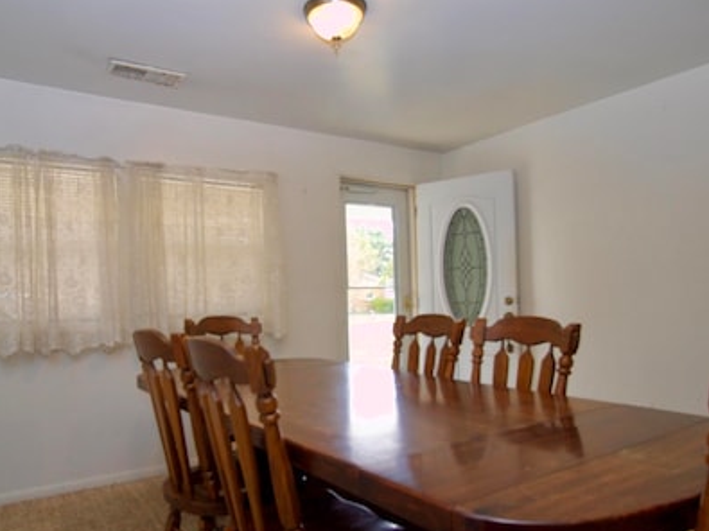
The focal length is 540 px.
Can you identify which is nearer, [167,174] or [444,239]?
[167,174]

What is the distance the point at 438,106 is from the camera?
3.68 metres

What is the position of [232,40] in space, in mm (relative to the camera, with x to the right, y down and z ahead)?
(-590, -1063, 2627)

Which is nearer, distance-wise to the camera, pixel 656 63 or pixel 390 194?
pixel 656 63

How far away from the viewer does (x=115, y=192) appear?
123 inches

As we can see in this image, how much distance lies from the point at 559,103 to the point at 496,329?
7.16 feet

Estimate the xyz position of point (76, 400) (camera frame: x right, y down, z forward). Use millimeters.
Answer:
(-1613, 786, 2952)

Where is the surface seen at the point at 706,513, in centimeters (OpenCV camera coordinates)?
(53, 38, 84)

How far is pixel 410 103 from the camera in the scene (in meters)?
3.58

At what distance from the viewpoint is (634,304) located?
3500 mm

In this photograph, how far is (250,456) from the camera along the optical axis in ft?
4.01

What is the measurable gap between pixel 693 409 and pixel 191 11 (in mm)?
3334

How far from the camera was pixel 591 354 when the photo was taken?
12.1 ft

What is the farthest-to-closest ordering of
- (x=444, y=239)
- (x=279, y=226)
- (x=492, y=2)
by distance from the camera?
(x=444, y=239) → (x=279, y=226) → (x=492, y=2)

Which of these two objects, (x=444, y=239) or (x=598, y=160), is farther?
(x=444, y=239)

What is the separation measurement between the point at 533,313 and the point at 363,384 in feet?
7.80

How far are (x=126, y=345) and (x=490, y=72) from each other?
2614mm

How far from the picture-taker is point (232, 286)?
3.52 meters

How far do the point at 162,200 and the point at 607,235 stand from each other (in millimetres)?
2829

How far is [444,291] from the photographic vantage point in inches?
173

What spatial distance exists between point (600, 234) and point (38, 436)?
12.0 ft

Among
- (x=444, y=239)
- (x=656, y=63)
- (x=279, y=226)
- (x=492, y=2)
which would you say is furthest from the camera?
(x=444, y=239)

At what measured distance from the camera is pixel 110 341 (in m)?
3.02
